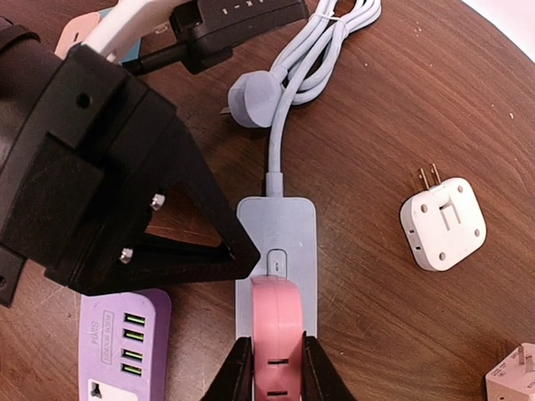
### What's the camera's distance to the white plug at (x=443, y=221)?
0.172 m

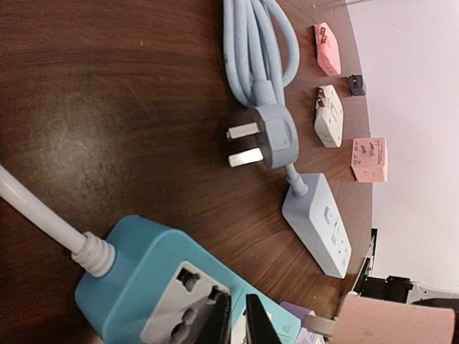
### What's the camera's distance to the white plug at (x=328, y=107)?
0.241 m

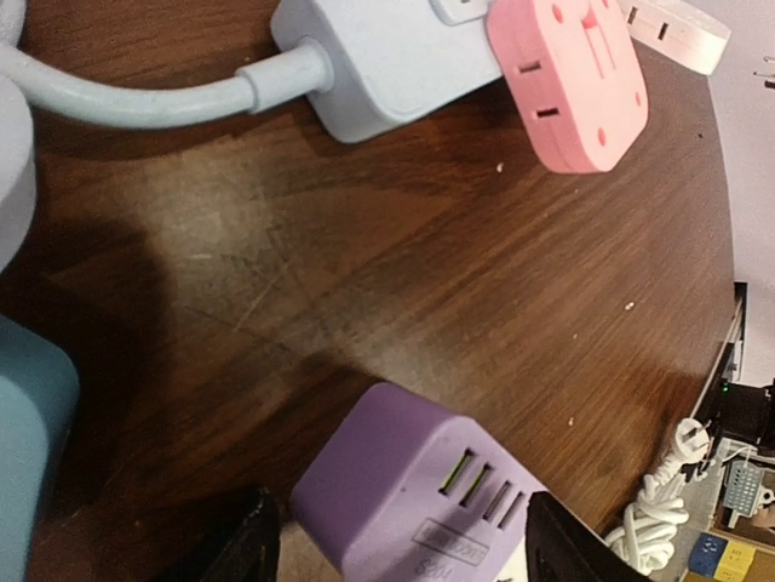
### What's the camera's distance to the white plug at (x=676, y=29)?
0.097 m

